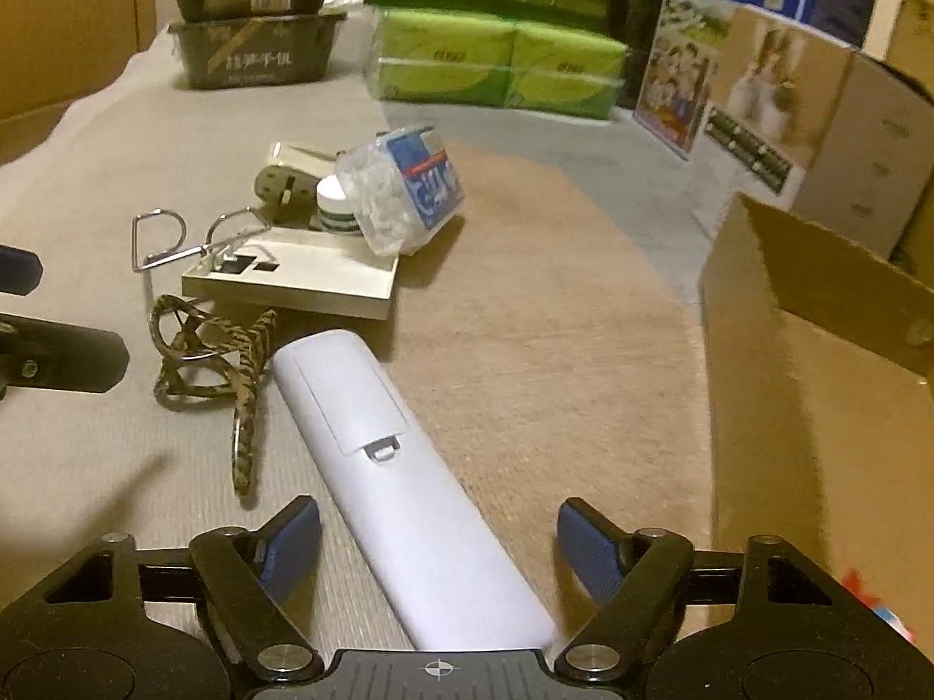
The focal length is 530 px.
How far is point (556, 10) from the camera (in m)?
0.46
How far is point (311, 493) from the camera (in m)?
0.17
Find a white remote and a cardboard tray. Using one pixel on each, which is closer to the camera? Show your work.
White remote: pixel (457, 593), depth: about 14.1 cm
Cardboard tray: pixel (854, 391), depth: about 24.1 cm
Comparison: 14.1 < 24.1
Answer: white remote
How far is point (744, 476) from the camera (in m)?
0.16
